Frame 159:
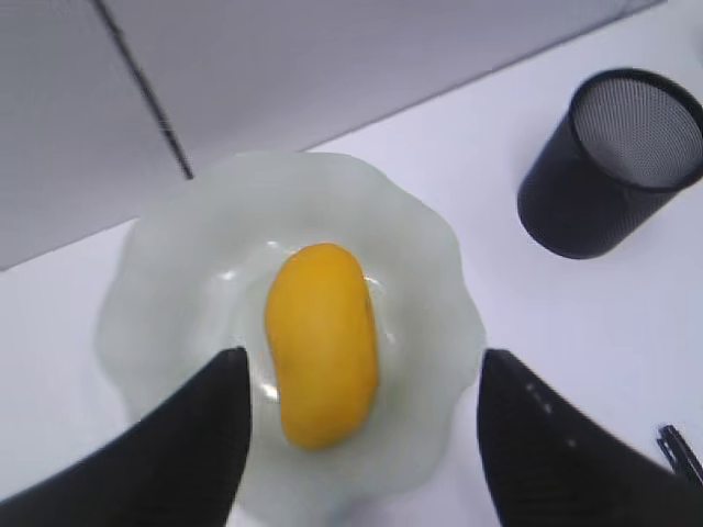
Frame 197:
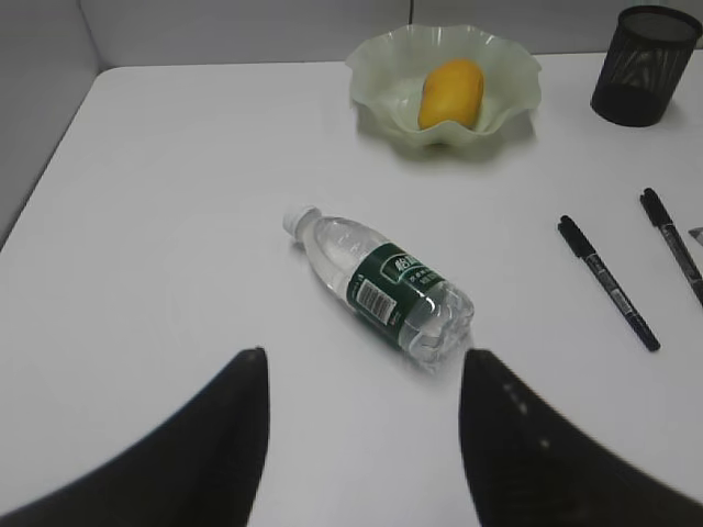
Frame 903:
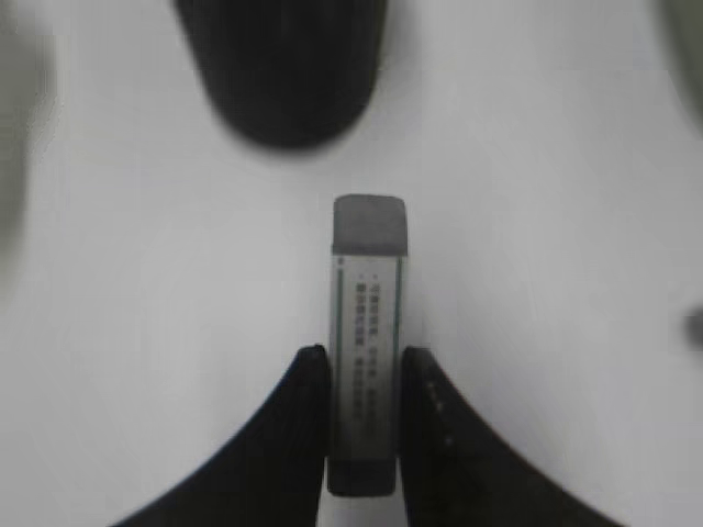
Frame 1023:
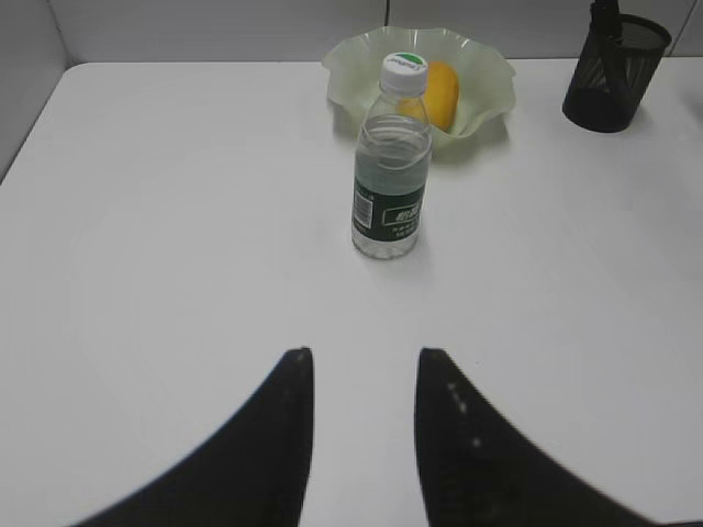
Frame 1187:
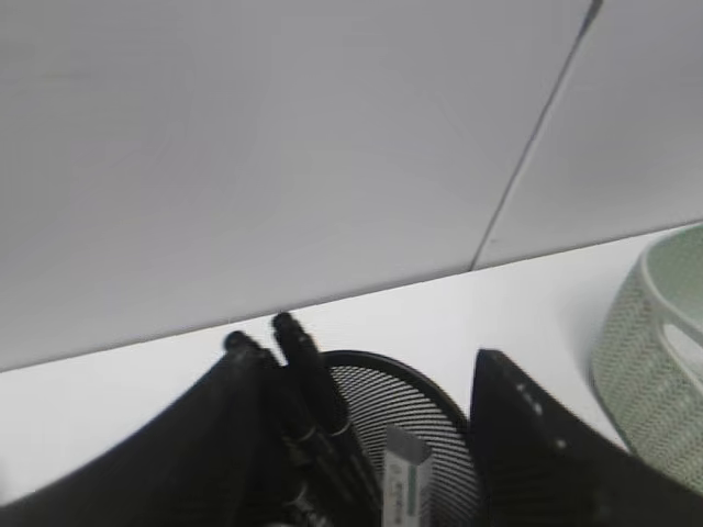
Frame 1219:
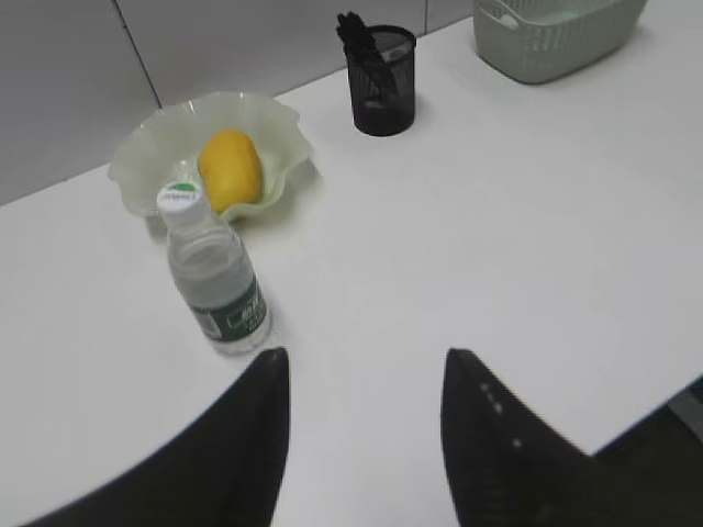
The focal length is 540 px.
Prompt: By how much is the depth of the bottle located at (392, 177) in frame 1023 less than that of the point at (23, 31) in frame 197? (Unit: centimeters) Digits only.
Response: 11.8

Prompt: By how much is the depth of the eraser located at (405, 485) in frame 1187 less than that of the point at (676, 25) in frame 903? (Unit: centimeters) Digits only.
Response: 6.7

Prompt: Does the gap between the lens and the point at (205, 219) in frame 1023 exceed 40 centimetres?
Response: yes

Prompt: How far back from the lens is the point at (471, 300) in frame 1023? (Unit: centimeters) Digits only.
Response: 44.1

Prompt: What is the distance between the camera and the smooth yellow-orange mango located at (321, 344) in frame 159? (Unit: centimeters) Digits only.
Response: 30.3

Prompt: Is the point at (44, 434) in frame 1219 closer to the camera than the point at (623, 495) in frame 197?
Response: no

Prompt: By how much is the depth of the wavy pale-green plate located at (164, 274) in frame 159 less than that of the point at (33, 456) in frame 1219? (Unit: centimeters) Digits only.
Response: 10.6

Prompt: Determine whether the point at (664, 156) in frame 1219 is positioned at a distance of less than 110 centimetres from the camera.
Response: yes

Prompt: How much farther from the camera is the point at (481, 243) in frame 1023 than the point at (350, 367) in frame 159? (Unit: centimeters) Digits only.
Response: 18.4

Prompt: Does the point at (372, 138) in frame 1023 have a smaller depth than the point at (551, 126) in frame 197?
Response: yes

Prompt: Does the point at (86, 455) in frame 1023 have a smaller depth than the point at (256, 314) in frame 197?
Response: yes

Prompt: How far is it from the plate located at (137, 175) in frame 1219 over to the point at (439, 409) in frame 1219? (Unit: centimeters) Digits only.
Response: 39.6

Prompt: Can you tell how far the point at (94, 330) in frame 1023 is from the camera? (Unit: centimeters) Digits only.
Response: 40.8

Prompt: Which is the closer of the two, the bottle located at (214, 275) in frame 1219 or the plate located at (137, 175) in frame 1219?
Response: bottle

